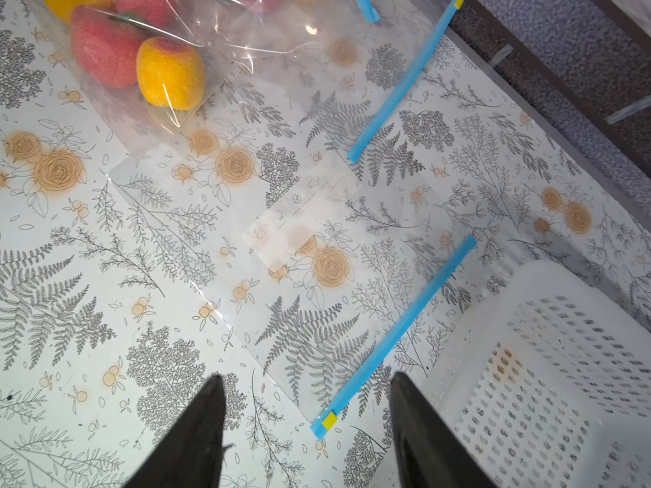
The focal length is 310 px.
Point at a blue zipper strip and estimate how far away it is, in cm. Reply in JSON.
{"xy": [322, 424], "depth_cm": 29.3}
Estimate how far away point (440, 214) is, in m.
0.367
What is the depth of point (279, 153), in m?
0.349
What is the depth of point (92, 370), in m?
0.276
